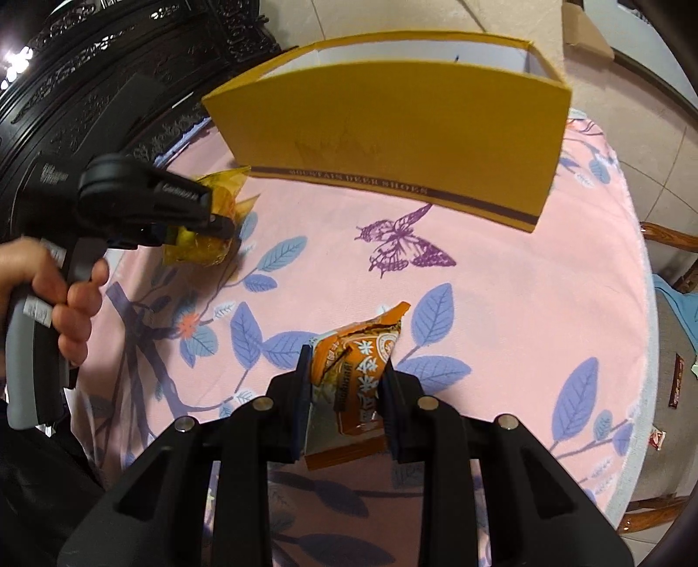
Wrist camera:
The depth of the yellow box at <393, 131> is 0.161m.
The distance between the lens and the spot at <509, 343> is 0.137m.
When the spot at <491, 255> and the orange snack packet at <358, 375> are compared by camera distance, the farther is the spot at <491, 255>.
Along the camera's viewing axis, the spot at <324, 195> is 0.242m out.
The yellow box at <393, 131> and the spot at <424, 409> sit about 0.168m from each other.
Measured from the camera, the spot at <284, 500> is 0.118m away.
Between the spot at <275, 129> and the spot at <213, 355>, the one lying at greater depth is the spot at <275, 129>.
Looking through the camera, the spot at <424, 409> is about 0.073m away.
